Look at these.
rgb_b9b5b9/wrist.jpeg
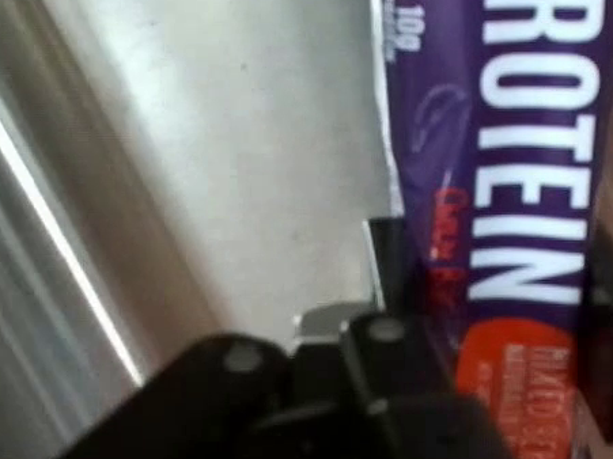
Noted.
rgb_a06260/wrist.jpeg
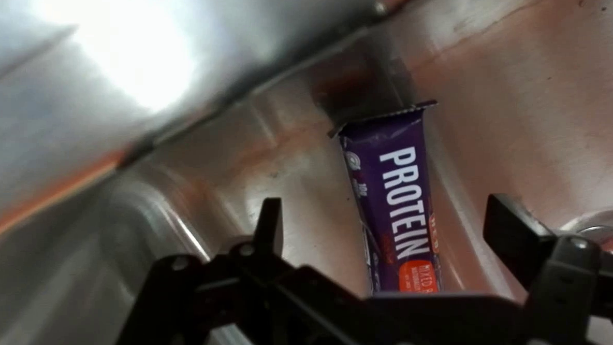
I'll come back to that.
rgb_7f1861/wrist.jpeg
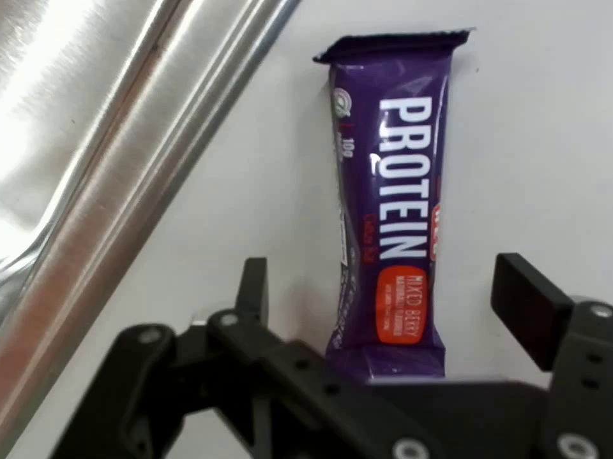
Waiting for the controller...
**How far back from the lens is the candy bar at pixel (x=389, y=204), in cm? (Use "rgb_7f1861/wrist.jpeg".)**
Looks like 16.4 cm.

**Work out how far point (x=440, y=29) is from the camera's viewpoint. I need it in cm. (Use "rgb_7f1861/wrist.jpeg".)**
16.0 cm or so.

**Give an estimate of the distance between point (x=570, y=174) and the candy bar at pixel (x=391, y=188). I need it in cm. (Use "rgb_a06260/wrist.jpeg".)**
Somewhere around 10.1 cm.

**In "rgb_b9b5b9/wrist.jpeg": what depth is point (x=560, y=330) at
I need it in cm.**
It's about 14.5 cm away.

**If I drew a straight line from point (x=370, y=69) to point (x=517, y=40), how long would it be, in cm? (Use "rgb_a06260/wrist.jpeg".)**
Close to 7.0 cm.

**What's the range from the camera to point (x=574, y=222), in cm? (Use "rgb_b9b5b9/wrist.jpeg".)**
Close to 13.6 cm.

